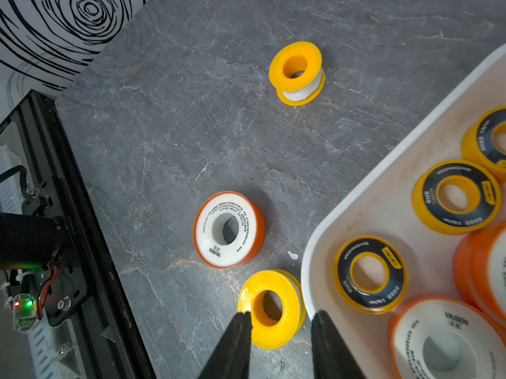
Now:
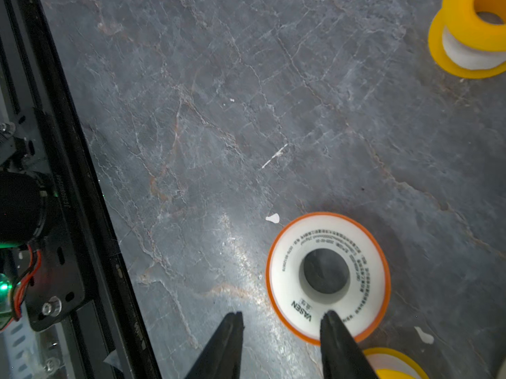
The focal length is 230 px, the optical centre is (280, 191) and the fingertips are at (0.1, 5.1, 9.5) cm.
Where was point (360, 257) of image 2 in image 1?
[242, 212]
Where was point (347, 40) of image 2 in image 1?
[236, 98]
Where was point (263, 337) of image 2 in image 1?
[203, 286]
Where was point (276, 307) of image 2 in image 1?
[201, 254]
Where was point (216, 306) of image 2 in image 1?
[173, 274]
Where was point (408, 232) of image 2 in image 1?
[277, 196]
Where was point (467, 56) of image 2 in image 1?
[292, 94]
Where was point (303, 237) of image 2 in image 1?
[213, 210]
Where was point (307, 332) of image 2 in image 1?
[219, 263]
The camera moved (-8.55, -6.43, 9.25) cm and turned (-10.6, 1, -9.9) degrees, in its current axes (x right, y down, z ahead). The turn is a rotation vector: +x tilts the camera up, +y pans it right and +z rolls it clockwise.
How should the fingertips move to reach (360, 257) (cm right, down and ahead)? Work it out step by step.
Match in image 1: (242, 212)
Lens distortion: small
Corrected for the turn = (242, 212) rotated by (10.6, -1, 9.9) degrees = (238, 162)
Shift in x = 238 - 360 = -122 px
Pixels from centre = 238 - 280 = -42 px
Depth = (focal length * move right - pixels from centre * move ahead) / shift = (230 * (-8.55) - (-42) * 9.25) / (-122) = (-1966.5 - (-388.5)) / (-122) = -1578 / (-122) = 12.9 cm
Right of the camera: about 4.5 cm
Down from the camera: about 3.5 cm
From the fingertips = (right, down, depth) - fingertips = (4.5, 3.5, 12.9) - (0.1, 5.1, 9.5) = (4.4, -1.6, 3.4) cm
Between the fingers? no
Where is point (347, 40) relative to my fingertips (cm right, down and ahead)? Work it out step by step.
Match in image 1: (236, 98)
Lens distortion: small
Corrected for the turn = (236, 98) rotated by (10.6, -1, 9.9) degrees = (249, 36)
Shift in x = 249 - 347 = -98 px
Pixels from centre = 249 - 280 = -31 px
Depth = (focal length * move right - pixels from centre * move ahead) / shift = (230 * (-8.55) - (-31) * 9.25) / (-98) = (-1966.5 - (-286.75)) / (-98) = -1679.75 / (-98) = 17.1 cm
Right of the camera: about 5.0 cm
Down from the camera: about -10.5 cm
From the fingertips = (right, down, depth) - fingertips = (5.0, -10.5, 17.1) - (0.1, 5.1, 9.5) = (4.9, -15.6, 7.6) cm
Between the fingers? no
